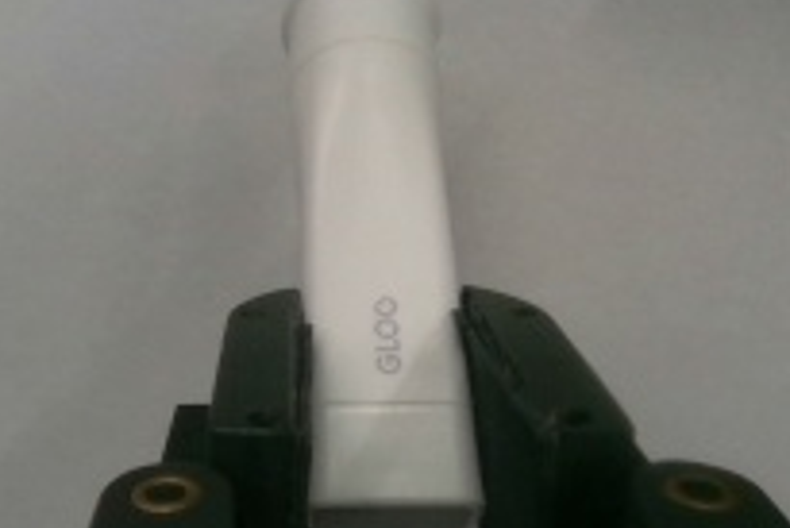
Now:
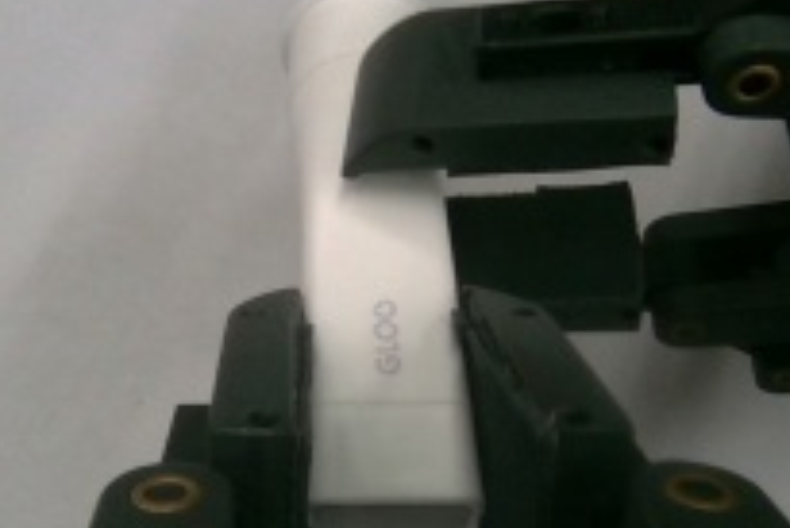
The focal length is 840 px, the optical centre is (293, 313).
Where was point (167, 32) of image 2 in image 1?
out of view
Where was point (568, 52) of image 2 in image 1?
moved
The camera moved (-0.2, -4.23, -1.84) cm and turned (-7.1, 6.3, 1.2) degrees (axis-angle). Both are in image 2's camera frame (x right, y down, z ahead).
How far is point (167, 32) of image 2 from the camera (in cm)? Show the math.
Same point in image 1: out of view, so can't triangulate
Depth ≈ 21.2 cm
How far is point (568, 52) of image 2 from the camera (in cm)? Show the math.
Same point in image 1: it moved, so can't triangulate
Depth ≈ 9.0 cm
